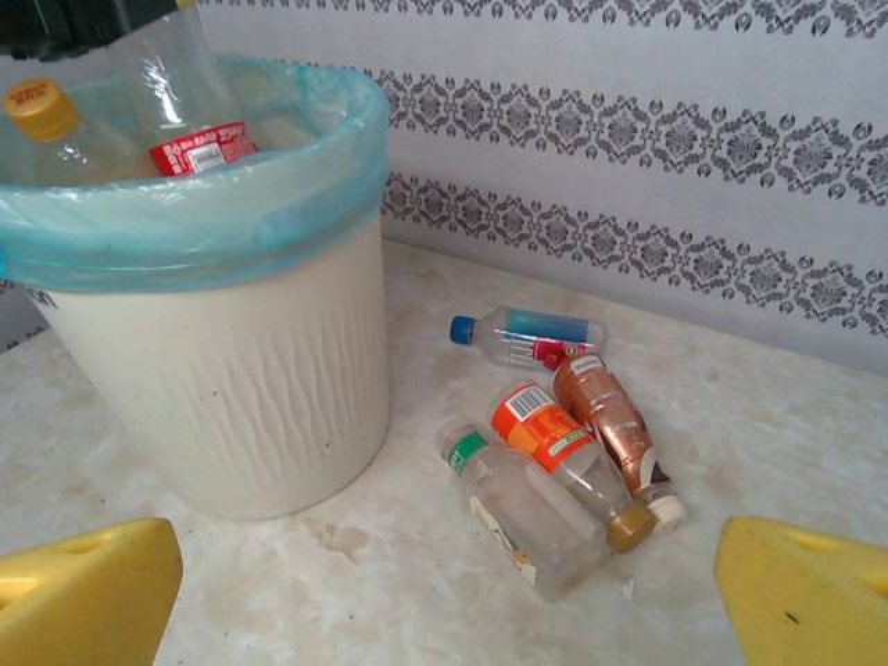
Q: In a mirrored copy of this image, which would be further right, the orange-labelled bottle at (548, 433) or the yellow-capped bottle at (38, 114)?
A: the yellow-capped bottle
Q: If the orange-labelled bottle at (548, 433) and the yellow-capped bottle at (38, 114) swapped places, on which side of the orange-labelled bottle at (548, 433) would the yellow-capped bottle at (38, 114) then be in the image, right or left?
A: right
